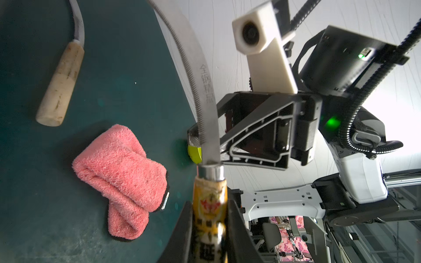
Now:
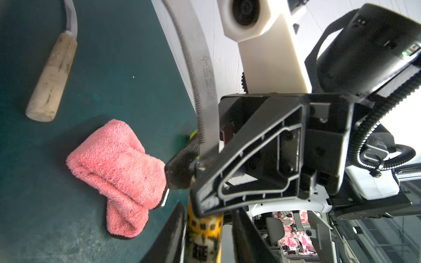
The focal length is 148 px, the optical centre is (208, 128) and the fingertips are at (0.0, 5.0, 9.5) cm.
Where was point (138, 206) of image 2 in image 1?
[139, 208]
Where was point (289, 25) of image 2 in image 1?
[280, 46]
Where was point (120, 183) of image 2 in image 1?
[123, 186]
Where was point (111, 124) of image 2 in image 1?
[114, 129]
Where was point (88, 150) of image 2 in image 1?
[93, 154]
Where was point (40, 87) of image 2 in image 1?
[50, 94]
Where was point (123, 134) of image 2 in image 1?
[126, 139]
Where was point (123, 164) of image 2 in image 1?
[126, 168]
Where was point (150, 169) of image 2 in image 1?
[151, 172]
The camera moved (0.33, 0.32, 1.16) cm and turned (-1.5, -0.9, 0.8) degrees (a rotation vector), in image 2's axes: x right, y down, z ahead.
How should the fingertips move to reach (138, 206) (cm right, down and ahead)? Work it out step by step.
In image 1: (139, 208)
Lens distortion: small
Without the rotation = (139, 208) rotated by (1.5, 0.9, -0.8) degrees = (144, 203)
Shift in x = 144 - 138 = 6 px, too small to triangulate
Depth ≈ 21.1 cm
Right of the camera ≈ -10.1 cm
Down from the camera ≈ 10.5 cm
From the fingertips = (right, down, depth) - fingertips = (-10.1, 10.5, 21.1) - (0.0, 5.0, 9.5) = (-10.1, 5.5, 11.6) cm
Would the fingertips close on that exact spot? no
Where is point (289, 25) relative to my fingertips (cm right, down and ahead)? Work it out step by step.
In image 1: (280, 46)
Lens distortion: small
Without the rotation = (280, 46) rotated by (1.5, 0.9, -0.8) degrees = (283, 39)
Shift in y = 39 - 25 = 14 px
Pixels from centre = 39 - 128 = -89 px
Depth = (focal length · move down - pixels from centre · move ahead) / shift = (148 · 0.32 - (-89) · 1.16) / 14 = (47.36 - (-103.24)) / 14 = 150.6 / 14 = 10.8 cm
Right of the camera ≈ 6.0 cm
Down from the camera ≈ -7.1 cm
From the fingertips = (right, down, depth) - fingertips = (6.0, -7.1, 10.8) - (0.0, 5.0, 9.5) = (6.0, -12.1, 1.3) cm
Would the fingertips close on that exact spot? no
